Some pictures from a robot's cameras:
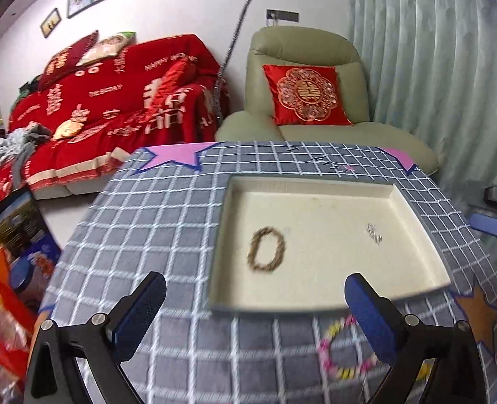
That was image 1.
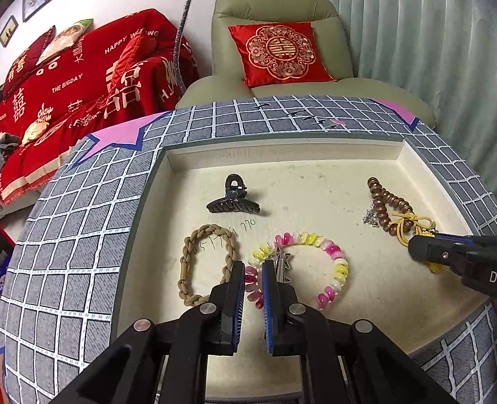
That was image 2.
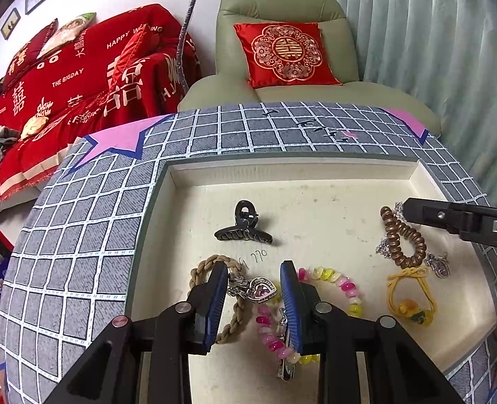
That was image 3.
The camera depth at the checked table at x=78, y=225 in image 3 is 18.6 centimeters.
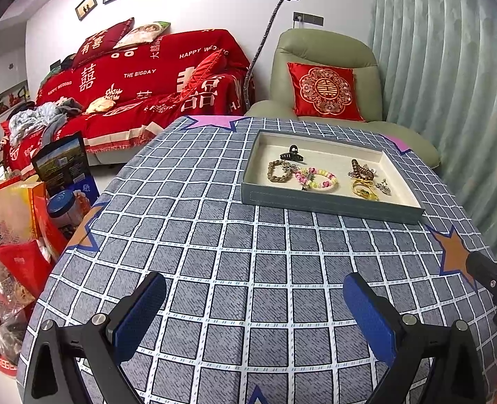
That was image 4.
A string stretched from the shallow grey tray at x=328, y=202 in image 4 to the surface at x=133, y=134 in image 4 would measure 113.6 centimeters.
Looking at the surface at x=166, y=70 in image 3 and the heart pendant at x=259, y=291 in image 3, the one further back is the surface at x=166, y=70 in image 3.
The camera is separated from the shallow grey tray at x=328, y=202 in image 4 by 27.4 centimeters.
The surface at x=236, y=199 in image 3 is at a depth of 19.8 centimeters.
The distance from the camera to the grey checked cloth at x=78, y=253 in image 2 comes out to 16.0 centimeters.
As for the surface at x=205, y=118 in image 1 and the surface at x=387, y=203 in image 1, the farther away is the surface at x=205, y=118 in image 1.
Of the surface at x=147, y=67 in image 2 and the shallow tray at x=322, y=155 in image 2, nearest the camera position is the shallow tray at x=322, y=155 in image 2.
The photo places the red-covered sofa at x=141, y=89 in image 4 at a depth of 139.1 centimeters.
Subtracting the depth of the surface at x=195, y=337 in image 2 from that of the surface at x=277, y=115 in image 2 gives 25.9 centimeters.
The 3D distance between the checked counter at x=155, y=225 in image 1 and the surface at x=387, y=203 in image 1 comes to 38.4 centimeters.
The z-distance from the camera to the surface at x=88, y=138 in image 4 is 107.1 centimeters.
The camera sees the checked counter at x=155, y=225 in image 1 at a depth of 28.8 centimeters.
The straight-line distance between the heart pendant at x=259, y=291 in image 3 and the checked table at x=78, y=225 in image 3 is 21.0 centimeters.
